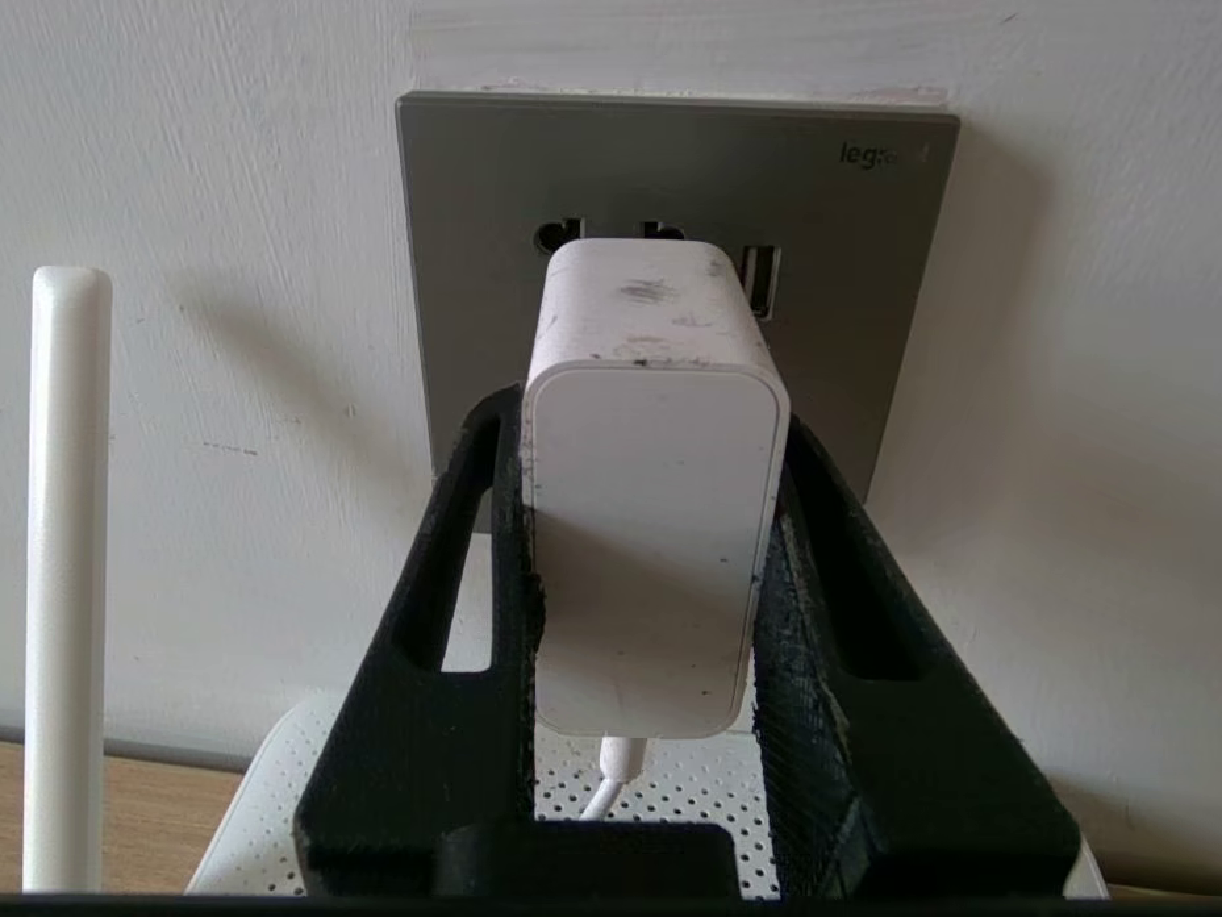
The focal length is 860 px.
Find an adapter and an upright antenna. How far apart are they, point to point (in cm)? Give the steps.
Adapter: pixel (654, 495), depth ≈ 10.0 cm
Upright antenna: pixel (67, 562), depth ≈ 15.5 cm
Difference across the image ≈ 10.2 cm
Depth difference = 15.5 - 10.0 = 5.5 cm
Total distance = sqrt(difference across the image^2 + depth difference^2) = sqrt(10.2^2 + 5.5^2) = 11.6 cm
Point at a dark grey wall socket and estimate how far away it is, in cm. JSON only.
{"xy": [678, 167], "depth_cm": 12.6}
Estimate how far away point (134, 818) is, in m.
0.23
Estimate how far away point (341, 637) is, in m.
0.21
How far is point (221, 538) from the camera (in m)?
0.20
